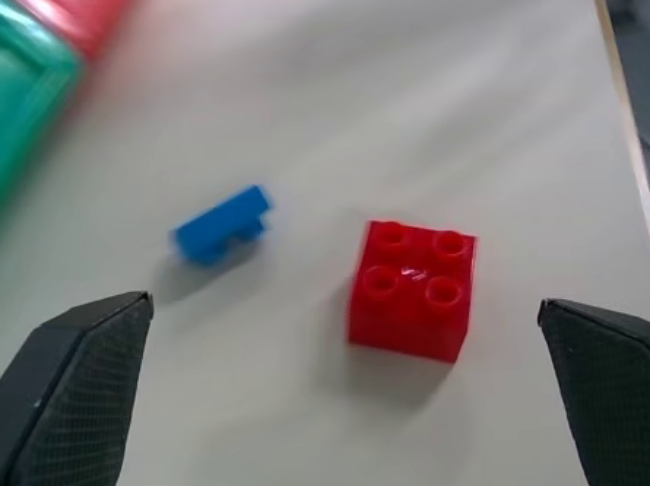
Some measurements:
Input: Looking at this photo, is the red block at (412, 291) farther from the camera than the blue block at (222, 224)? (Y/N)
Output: N
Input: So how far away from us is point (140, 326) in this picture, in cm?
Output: 9.7 centimeters
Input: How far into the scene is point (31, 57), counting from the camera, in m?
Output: 0.200 meters
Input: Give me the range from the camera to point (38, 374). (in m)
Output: 0.067 meters
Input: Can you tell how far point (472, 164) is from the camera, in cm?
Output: 19.7 centimeters
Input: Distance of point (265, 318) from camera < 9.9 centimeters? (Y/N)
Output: N
